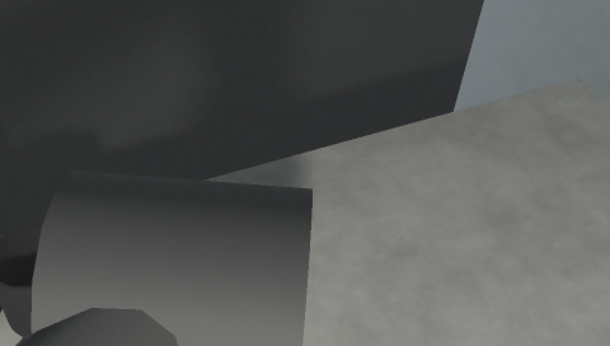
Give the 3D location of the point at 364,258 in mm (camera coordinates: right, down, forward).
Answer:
(56, 82, 723)

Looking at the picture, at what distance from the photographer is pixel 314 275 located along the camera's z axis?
70.5cm

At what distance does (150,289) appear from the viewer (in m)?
0.227

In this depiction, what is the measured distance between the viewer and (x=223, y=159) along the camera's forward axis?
1083mm

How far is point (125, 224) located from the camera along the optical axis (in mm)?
236

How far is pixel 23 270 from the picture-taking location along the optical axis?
2.158ft

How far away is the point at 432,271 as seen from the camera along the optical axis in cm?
71.8

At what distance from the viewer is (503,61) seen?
7.328 feet

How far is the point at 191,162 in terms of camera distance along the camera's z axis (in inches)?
41.68

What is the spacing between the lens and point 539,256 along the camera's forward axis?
0.740m
